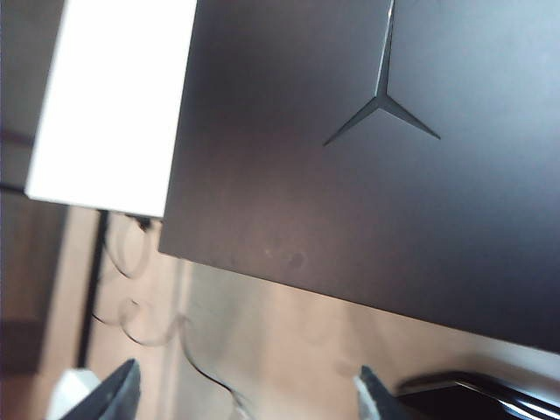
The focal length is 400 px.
Of the spot at (506, 26) and the small three-pointed emblem at (381, 100), the one nearer the lens is the spot at (506, 26).
In the depth comparison of the spot at (165, 234) and the spot at (421, 261), the closer one is the spot at (421, 261).
The Euclidean distance from the small three-pointed emblem at (381, 100) to the spot at (421, 261) measures 7.9 cm.
From the lens, the spot at (161, 96) is about 39.6 cm away.
The distance between the lens and the spot at (458, 43) is 17.0 cm.
From where the picture was taken, the spot at (396, 150) is about 18.1 cm away.
